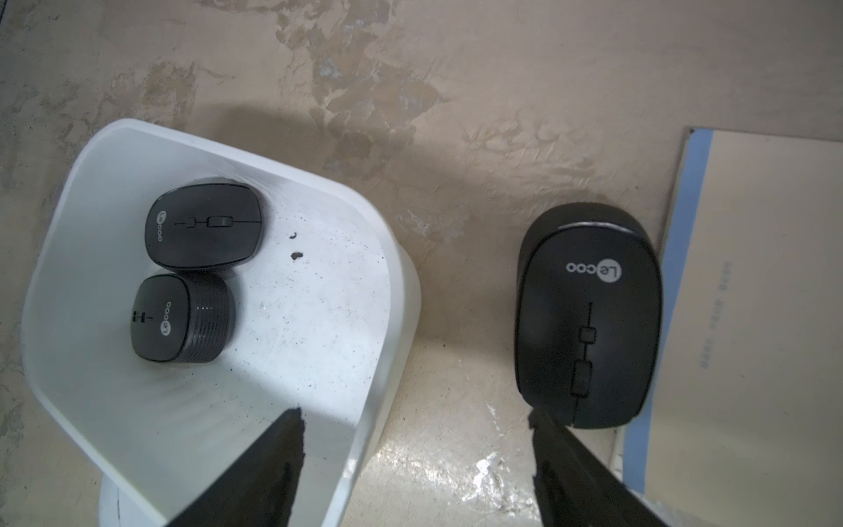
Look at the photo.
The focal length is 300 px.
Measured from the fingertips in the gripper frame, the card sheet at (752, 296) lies 14.8 centimetres right, 1.6 centimetres up and 4.9 centimetres forward.
